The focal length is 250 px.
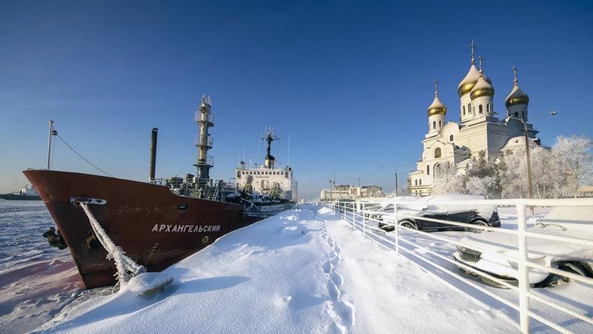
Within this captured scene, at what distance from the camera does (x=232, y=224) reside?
11.2 meters

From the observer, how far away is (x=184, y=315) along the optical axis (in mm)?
2785

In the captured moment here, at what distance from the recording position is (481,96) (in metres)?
45.5

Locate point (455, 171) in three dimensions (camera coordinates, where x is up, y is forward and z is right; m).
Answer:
(-0.78, 40.06, 25.61)

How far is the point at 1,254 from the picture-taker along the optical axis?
1101 centimetres

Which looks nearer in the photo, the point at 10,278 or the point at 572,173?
the point at 10,278

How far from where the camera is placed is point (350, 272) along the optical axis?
407 cm

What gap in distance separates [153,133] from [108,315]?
1119 cm

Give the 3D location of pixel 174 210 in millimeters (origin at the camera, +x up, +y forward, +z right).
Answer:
(-1348, 7734, -3791)

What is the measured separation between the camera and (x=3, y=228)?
19.4 metres

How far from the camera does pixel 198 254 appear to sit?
5.46 m

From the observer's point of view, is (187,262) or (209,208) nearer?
(187,262)

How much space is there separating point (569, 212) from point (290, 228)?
668 centimetres

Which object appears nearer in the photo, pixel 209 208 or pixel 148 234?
pixel 148 234

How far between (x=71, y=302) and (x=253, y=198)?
12720 mm

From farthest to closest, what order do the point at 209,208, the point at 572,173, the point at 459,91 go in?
the point at 459,91 > the point at 572,173 > the point at 209,208

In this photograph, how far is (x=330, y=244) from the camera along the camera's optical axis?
21.0 ft

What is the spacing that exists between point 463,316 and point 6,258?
15.8 meters

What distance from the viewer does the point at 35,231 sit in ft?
60.0

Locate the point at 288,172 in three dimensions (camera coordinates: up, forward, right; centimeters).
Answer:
(-77, 3466, -108)

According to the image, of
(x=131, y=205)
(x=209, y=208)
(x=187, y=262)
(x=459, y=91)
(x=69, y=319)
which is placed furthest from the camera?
(x=459, y=91)

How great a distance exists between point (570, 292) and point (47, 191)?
9533mm

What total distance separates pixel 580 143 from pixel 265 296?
125 feet
